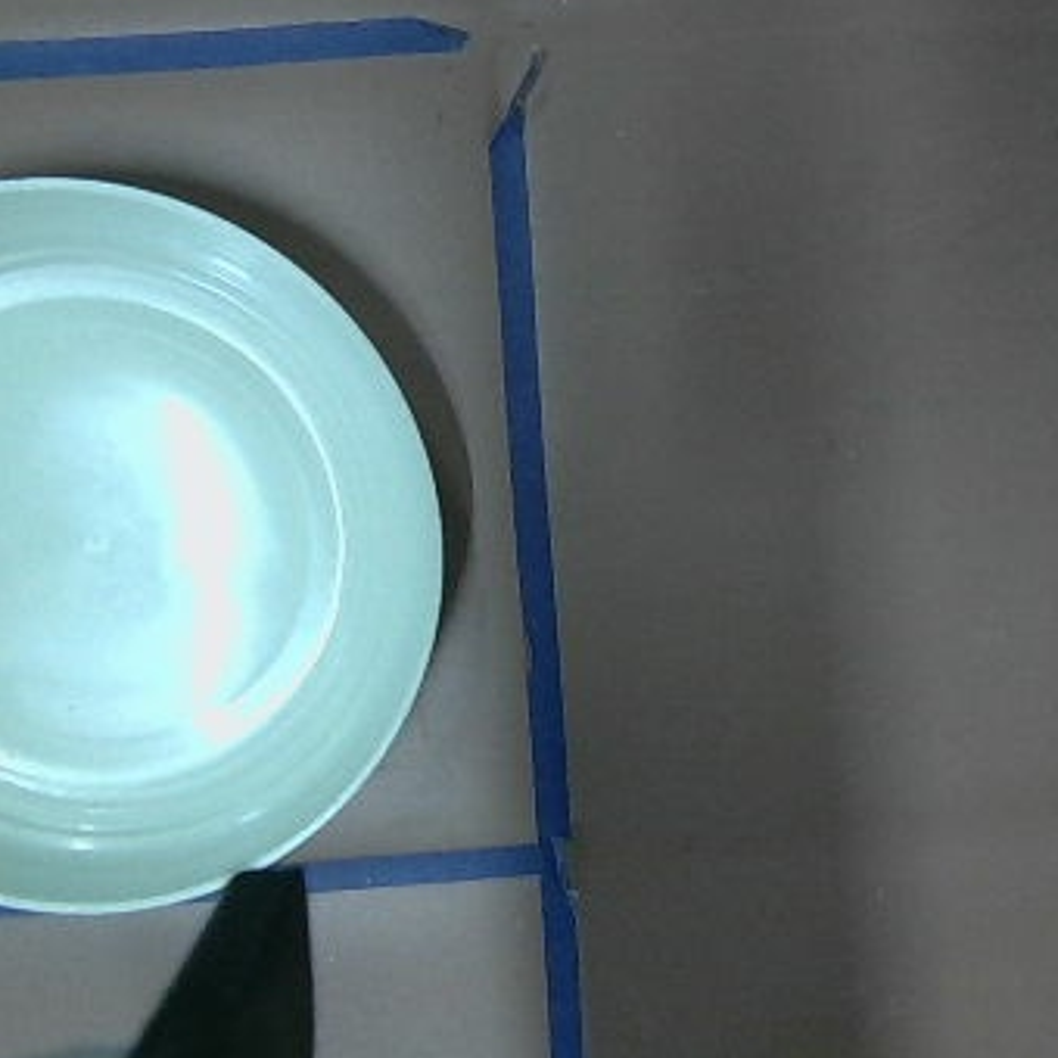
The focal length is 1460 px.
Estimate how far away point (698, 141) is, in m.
0.405
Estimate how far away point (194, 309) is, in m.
0.398
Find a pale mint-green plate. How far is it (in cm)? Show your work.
Location: (70, 508)
Edge pixels: (66, 182), (66, 910)
Apparent size = 910 - 182 = 728 px
Real size ≈ 20.1 cm
Depth = focal length · real size / apparent size = 1460 · 20.1 / 728 = 40.3 cm
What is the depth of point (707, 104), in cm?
40.3
